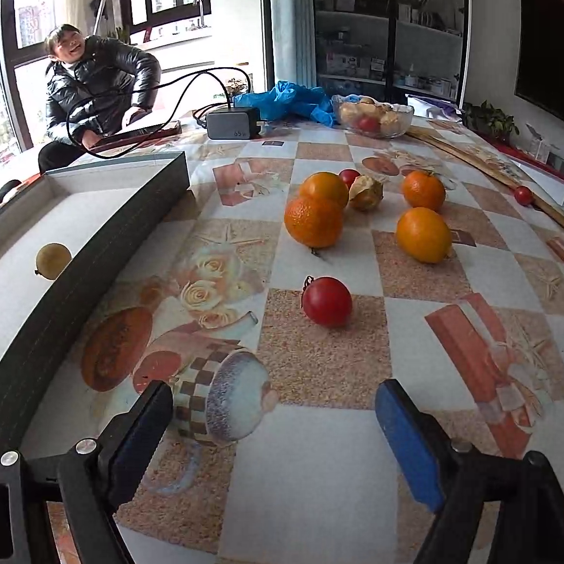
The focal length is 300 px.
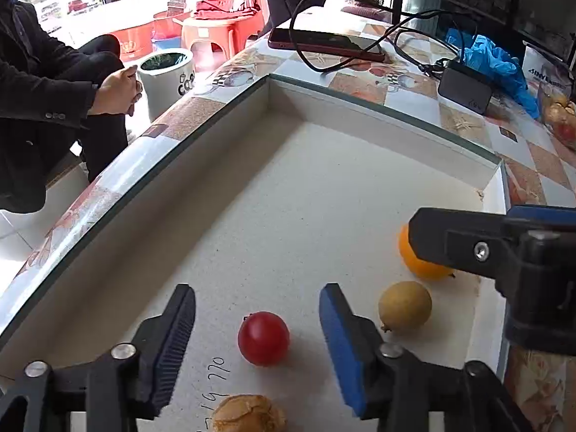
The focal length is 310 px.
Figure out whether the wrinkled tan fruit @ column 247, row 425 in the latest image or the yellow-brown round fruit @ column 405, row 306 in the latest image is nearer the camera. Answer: The wrinkled tan fruit is nearer the lens.
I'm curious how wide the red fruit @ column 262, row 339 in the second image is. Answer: I'd estimate 2.2 centimetres.
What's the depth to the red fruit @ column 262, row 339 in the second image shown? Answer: Depth: 11.6 centimetres.
